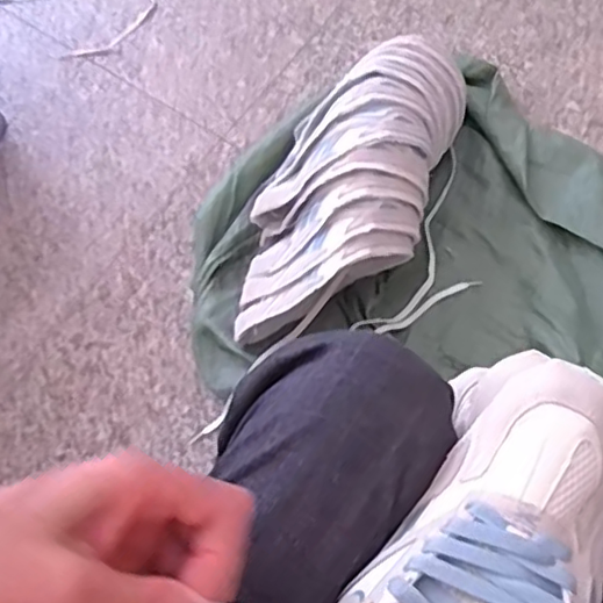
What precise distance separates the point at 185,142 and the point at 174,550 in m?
0.76

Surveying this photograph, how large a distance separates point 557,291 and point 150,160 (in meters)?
0.56

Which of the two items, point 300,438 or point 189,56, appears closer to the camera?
point 300,438

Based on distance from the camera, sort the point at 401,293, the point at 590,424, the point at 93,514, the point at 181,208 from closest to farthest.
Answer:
the point at 93,514 → the point at 590,424 → the point at 401,293 → the point at 181,208

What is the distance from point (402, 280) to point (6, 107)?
0.62 metres

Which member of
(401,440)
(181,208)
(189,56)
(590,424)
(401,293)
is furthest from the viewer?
(189,56)

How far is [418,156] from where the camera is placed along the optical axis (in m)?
0.77

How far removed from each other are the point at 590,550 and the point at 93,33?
3.284ft

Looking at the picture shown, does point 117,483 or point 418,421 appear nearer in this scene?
point 117,483

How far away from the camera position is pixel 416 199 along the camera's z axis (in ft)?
2.52

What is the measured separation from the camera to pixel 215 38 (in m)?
1.05

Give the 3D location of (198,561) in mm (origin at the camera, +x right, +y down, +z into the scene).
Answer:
(-40, 104, 293)

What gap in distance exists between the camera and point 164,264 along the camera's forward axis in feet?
3.05

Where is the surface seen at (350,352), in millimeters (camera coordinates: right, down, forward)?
(27, 27, 382)

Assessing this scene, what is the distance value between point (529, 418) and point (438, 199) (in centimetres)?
59.8

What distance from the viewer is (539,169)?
85.9cm

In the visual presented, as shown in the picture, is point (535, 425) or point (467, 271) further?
point (467, 271)

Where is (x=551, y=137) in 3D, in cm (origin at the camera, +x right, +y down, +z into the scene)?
(32.1, -21.0, 86.6)

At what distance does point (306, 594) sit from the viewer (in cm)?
33.9

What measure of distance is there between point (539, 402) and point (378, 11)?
33.16 inches

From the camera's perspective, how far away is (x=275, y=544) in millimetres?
343

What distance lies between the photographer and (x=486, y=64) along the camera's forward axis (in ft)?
3.05

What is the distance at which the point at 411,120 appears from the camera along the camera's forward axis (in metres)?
0.77
